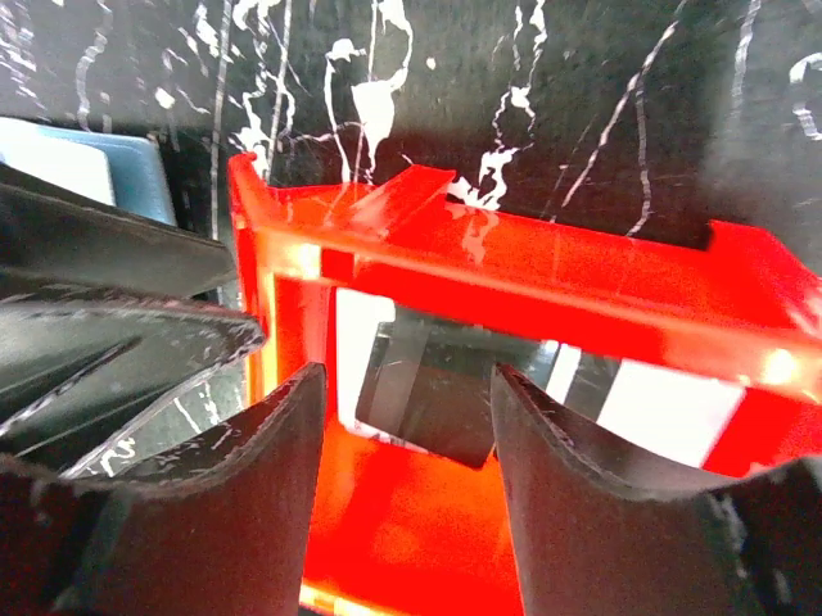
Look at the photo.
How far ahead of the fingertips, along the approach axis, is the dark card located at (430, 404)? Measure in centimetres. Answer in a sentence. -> To be level with the dark card located at (430, 404), the gripper must still advance 1.7 centimetres.
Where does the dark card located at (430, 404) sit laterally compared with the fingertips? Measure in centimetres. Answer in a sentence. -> The TCP must translate sideways to align with the dark card located at (430, 404), by 0.8 centimetres right.
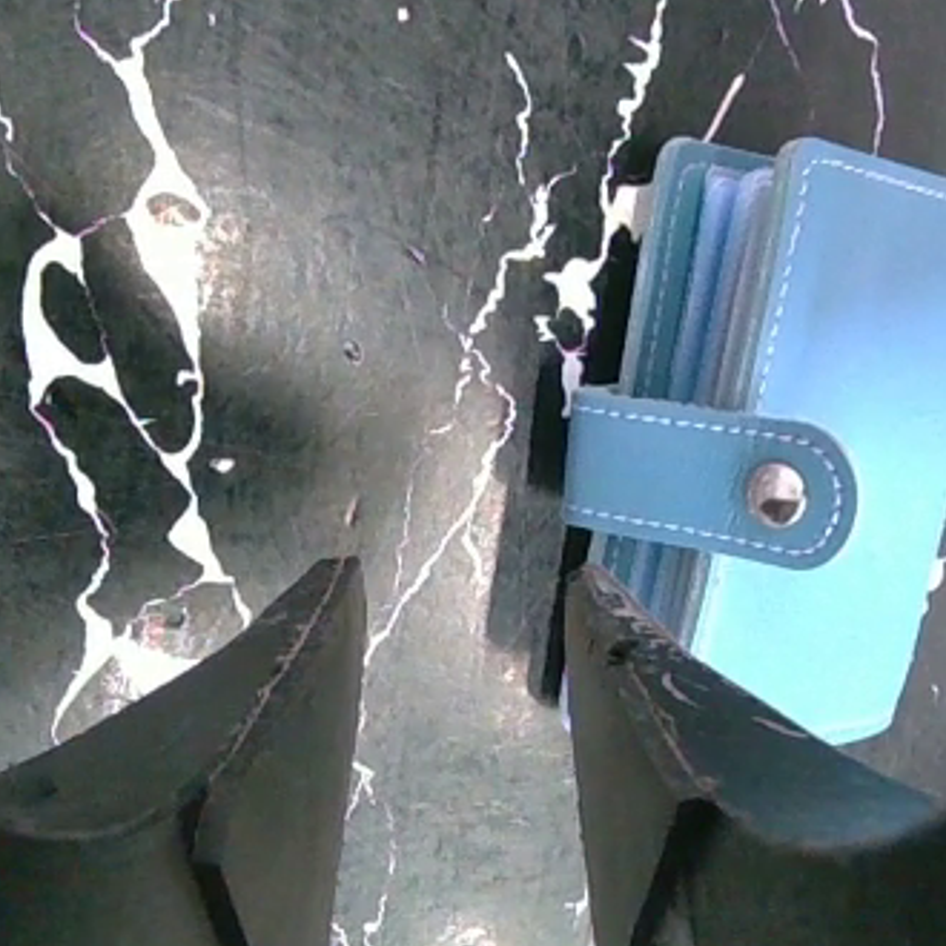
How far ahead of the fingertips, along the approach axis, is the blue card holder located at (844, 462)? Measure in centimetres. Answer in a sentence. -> To be level with the blue card holder, the gripper must still advance 1.9 centimetres.
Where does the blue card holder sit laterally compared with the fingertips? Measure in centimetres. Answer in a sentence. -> The TCP must translate sideways to align with the blue card holder, by 5.4 centimetres right.
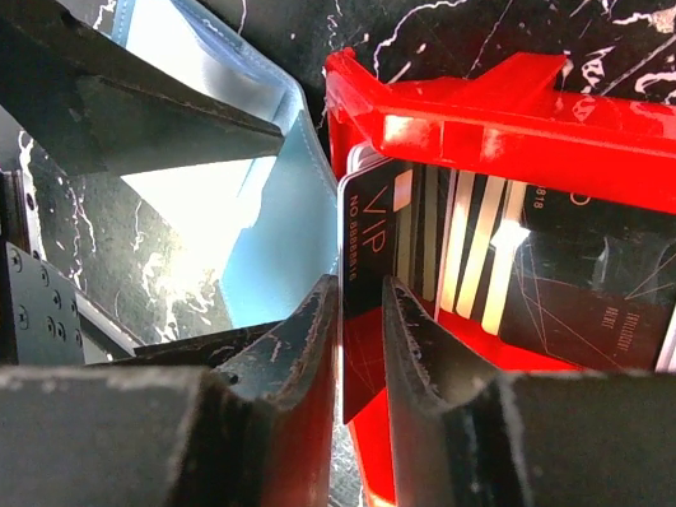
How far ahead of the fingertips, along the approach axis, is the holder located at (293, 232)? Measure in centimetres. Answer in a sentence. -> To be level with the holder located at (293, 232), the gripper must still advance 3.7 centimetres.
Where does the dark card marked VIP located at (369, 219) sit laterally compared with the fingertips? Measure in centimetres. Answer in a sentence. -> The TCP must translate sideways to align with the dark card marked VIP located at (369, 219), by 0.2 centimetres right.
